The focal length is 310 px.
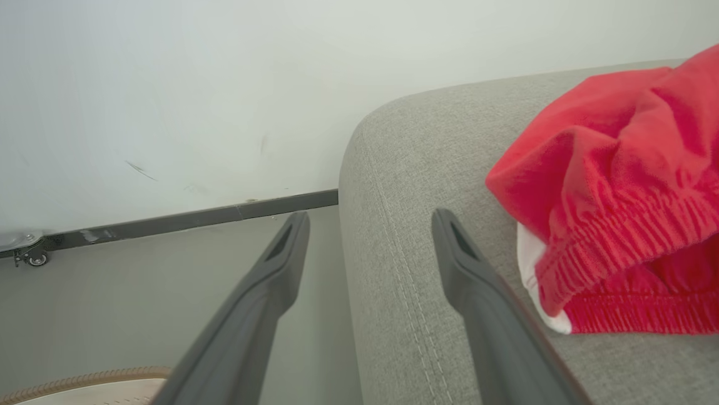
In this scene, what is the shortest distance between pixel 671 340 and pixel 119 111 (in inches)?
31.29

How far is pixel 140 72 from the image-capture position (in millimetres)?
560

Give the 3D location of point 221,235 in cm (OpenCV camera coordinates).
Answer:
(-34.4, 8.1, 75.6)

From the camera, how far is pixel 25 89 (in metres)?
0.542

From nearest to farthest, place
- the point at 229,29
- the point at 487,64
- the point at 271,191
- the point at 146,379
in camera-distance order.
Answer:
1. the point at 146,379
2. the point at 229,29
3. the point at 487,64
4. the point at 271,191

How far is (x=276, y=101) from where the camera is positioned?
0.627 m

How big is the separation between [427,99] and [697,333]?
0.990ft

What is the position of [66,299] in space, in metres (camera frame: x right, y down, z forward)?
(-0.645, 0.211, 0.626)

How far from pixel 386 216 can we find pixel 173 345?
0.533 metres

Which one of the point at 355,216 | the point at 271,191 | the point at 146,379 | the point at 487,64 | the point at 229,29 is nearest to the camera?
the point at 355,216

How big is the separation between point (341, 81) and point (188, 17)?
275mm

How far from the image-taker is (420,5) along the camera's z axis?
0.563 metres

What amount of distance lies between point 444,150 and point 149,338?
629mm

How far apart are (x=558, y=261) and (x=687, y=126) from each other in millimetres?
68

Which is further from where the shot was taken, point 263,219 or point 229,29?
point 263,219

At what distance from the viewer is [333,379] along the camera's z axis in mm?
478

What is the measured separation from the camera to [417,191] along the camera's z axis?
0.239m

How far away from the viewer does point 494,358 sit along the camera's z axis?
2.42 inches

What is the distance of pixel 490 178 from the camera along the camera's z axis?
161mm

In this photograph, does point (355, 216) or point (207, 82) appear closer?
point (355, 216)

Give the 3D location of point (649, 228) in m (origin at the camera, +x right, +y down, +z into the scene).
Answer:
(0.093, 0.008, 0.097)

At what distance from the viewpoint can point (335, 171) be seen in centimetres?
74.4
